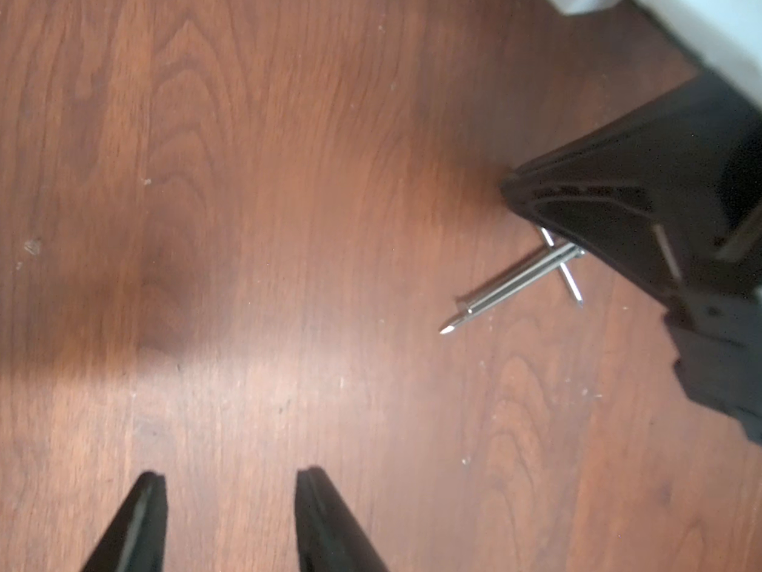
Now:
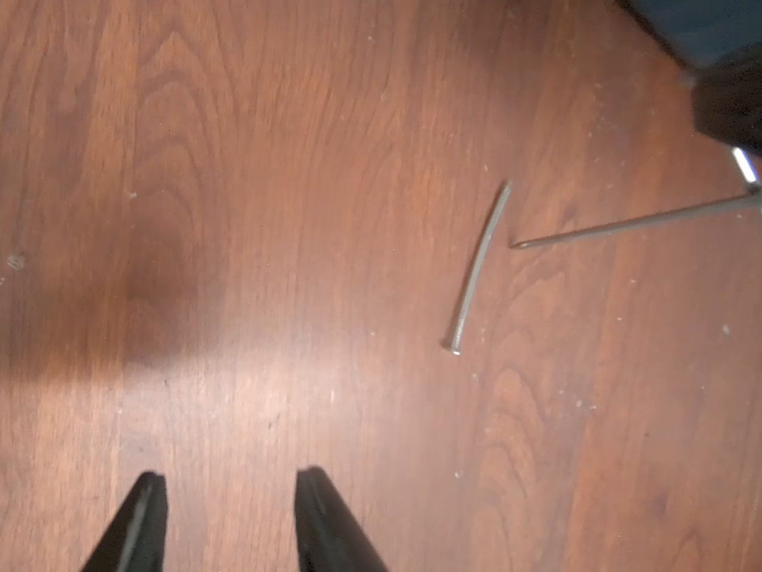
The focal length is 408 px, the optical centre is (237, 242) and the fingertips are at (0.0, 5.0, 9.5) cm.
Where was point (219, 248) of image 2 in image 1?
[231, 235]
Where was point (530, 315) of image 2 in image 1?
[537, 303]
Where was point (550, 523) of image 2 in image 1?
[555, 511]
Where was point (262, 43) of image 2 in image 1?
[274, 33]
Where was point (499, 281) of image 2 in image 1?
[507, 269]
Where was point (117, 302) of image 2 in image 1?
[132, 288]
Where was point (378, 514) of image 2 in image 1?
[387, 501]
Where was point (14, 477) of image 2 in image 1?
[30, 460]
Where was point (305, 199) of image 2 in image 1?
[316, 187]
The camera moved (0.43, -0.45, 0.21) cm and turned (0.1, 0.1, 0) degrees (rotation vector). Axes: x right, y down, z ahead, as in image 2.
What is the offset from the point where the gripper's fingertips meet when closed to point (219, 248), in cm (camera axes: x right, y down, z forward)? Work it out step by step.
In image 1: (231, 235)
Lens distortion: small
Without the rotation = (231, 235) rotated by (-0.1, -0.1, 0) degrees = (230, 236)
Shift in y = 236 − 248 = -12 px
Pixels from centre = 236 − 242 = -6 px
Depth = (focal length × move down − pixels from centre × move ahead) / shift = (408 × (-0.45) − (-6) × 0.21) / (-12) = (-183.6 − (-1.26)) / (-12) = -182.34 / (-12) = 15.2 cm
Right of the camera = (x − centre x) × depth / focal length = (219 − 237) × 15.2 / 408 = -0.7 cm
Down from the camera = (y − centre y) × depth / focal length = (248 − 242) × 15.2 / 408 = 0.2 cm
From the fingertips = (right, down, depth) − fingertips = (-0.7, 0.2, 15.2) − (0.0, 5.0, 9.5) = (-0.7, -4.8, 5.7) cm
If I closed now, would that point be between the fingertips? no
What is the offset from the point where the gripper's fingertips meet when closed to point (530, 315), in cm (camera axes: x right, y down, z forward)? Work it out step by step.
In image 1: (537, 303)
Lens distortion: small
Without the rotation = (537, 303) rotated by (-0.1, -0.1, 0) degrees = (536, 304)
Shift in y = 304 − 315 = -11 px
Pixels from centre = 304 − 242 = 62 px
Depth = (focal length × move down − pixels from centre × move ahead) / shift = (408 × (-0.45) − 62 × 0.21) / (-11) = (-183.6 − 13.02) / (-11) = -196.62 / (-11) = 17.9 cm
Right of the camera ≈ 12.9 cm
Down from the camera ≈ 3.0 cm
From the fingertips = (right, down, depth) − fingertips = (12.9, 3.0, 17.9) − (0.0, 5.0, 9.5) = (12.9, -2.0, 8.4) cm
If I closed now, would that point be between the fingertips? no
